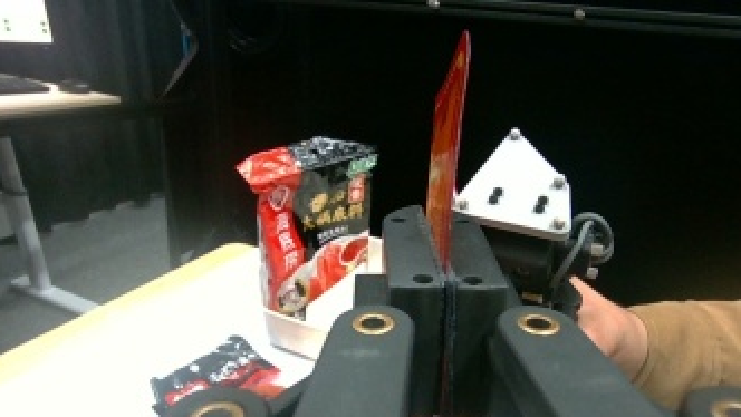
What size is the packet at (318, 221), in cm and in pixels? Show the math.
Physical size ≈ 15.4 cm
Edge pixels: (302, 142), (331, 284)
Apparent size = √((331 − 302)² + (284 − 142)²) = 145 px
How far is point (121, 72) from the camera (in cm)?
207.9
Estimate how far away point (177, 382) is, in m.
0.436
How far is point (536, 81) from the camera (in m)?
0.941
